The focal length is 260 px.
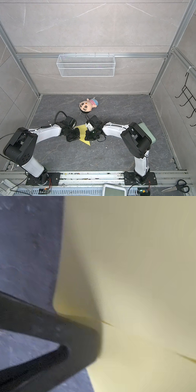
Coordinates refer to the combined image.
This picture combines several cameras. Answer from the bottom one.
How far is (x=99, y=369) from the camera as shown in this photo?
12.4 cm

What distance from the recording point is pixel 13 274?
0.170 m

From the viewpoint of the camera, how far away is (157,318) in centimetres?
10.1

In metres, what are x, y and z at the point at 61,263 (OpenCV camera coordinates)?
(-0.018, -0.013, 0.139)

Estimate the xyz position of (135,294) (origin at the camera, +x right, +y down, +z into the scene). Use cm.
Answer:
(1.6, 0.1, 10.8)

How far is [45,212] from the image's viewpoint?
0.145m

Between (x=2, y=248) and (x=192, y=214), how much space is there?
124mm

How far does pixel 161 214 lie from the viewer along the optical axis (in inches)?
3.92

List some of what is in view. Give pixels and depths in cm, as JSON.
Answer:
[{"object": "paper", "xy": [190, 253], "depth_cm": 9.2}]

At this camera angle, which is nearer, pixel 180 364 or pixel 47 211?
pixel 180 364

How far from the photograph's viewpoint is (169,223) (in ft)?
0.319

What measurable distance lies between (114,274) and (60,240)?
0.125 feet

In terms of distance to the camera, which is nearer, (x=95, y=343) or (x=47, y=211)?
(x=95, y=343)

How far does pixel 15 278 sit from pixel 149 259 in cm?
9.7

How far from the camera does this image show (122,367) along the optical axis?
0.114 metres

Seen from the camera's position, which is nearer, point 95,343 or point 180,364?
point 180,364

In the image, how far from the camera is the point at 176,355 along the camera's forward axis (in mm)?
96

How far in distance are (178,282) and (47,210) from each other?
8.1 centimetres
